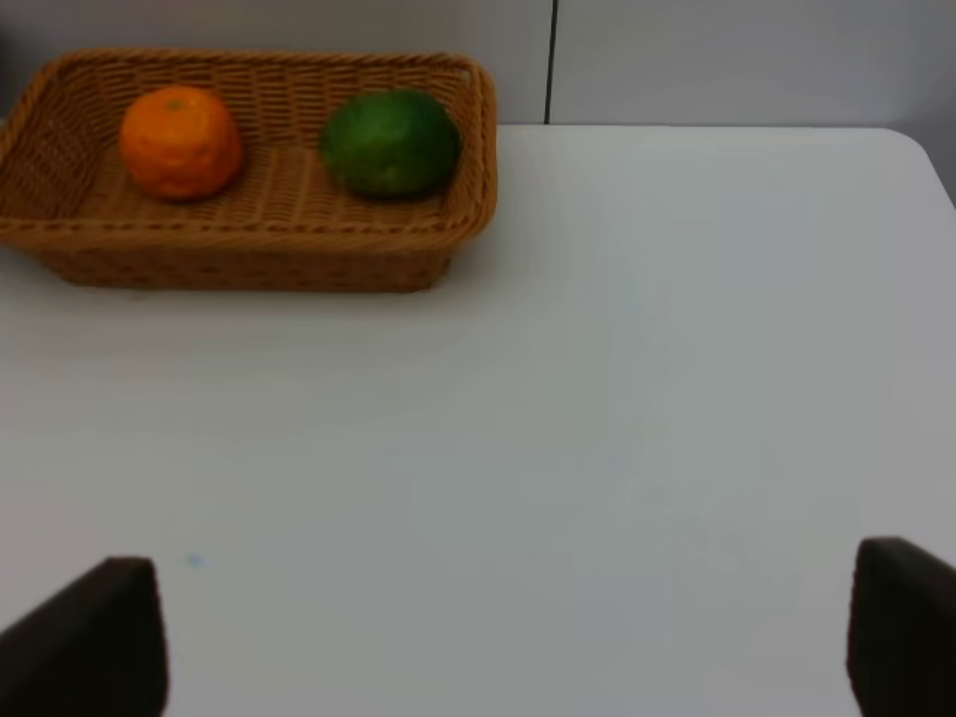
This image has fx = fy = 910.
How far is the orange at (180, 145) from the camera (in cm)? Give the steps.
Physical size ≈ 7.1 cm
Opposite edges: (161, 88), (198, 198)
Apparent size = √((198 − 161)² + (198 − 88)²) = 116 px
Depth = focal length × physical size ÷ apparent size = 910 × 7.1 ÷ 116 = 55.7 cm
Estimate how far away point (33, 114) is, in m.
0.577
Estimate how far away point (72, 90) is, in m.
0.614
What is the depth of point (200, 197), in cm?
59.6
